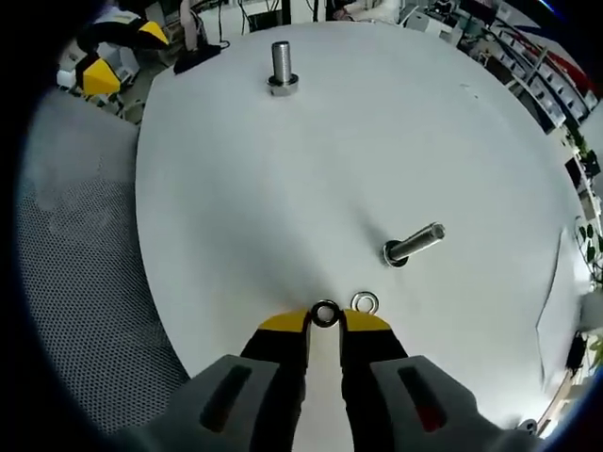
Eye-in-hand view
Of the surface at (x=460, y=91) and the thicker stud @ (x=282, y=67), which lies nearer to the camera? the thicker stud @ (x=282, y=67)
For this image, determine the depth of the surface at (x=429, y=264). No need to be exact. around 135mm
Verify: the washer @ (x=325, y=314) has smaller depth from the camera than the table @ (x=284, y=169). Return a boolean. true
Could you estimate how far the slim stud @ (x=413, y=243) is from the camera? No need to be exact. around 102mm
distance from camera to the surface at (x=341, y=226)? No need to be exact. around 143mm
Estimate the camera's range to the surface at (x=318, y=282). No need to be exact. around 130mm
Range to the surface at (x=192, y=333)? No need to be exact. around 111mm
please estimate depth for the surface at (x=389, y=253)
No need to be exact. around 130mm
